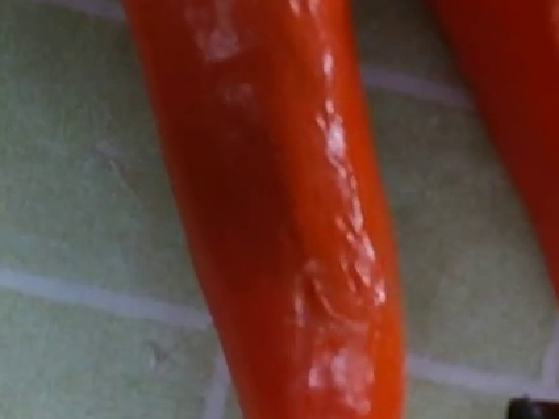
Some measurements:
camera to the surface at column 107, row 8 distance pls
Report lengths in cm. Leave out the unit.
16

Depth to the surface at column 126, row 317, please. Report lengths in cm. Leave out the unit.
17

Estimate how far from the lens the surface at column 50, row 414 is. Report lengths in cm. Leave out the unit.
16

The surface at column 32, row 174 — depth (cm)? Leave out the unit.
16

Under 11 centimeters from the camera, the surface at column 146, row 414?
No.

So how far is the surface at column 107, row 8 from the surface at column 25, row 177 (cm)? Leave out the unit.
3

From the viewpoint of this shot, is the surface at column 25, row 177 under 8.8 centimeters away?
No.

